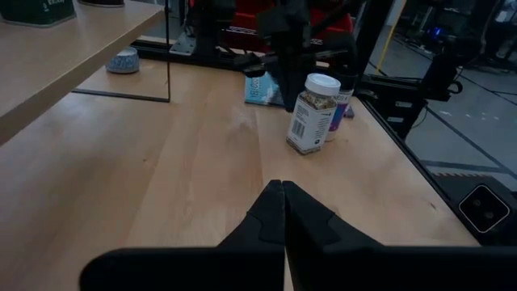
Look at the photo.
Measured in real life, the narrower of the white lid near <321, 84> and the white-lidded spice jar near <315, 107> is the white lid.
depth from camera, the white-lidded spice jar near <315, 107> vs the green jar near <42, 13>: farther
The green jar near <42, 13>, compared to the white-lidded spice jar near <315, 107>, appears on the left side in the image.
